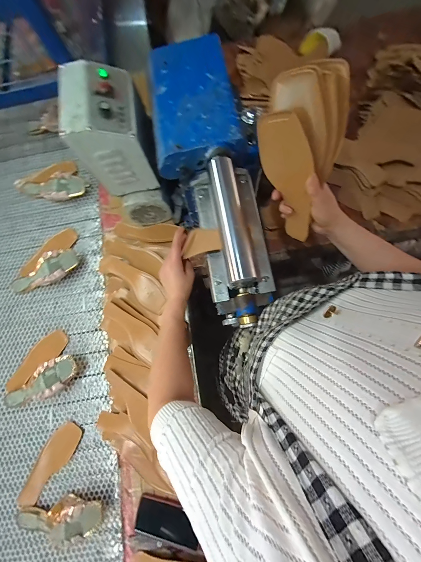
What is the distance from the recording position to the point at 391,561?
113mm

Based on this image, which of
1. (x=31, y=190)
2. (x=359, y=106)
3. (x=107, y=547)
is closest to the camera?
(x=107, y=547)

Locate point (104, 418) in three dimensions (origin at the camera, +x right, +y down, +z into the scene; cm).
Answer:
(-28.1, 36.5, 61.3)

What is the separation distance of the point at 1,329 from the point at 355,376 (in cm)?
96.2

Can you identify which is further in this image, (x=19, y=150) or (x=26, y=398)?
(x=19, y=150)

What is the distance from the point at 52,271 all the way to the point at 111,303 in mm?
247

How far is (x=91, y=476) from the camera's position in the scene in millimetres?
639

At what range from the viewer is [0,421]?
672mm

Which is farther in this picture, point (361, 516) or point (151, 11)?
point (151, 11)

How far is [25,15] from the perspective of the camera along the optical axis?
475 millimetres

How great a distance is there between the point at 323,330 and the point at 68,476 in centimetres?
80.5

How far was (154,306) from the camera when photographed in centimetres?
63.2

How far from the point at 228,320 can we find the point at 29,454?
70.9cm

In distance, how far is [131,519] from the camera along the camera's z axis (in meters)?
0.581

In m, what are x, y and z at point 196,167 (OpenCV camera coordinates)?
(-0.031, -0.242, 0.494)

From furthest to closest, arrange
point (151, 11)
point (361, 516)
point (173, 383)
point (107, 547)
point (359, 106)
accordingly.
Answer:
point (151, 11)
point (359, 106)
point (107, 547)
point (173, 383)
point (361, 516)

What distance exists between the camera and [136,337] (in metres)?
0.626

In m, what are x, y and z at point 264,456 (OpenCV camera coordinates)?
(0.041, 0.135, 0.178)

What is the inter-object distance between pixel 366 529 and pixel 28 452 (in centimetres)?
88.1

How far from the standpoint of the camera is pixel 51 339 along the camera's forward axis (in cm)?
72.2

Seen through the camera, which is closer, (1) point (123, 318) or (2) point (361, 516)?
(2) point (361, 516)

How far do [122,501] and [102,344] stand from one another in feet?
1.331

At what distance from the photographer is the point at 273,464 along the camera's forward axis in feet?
0.556
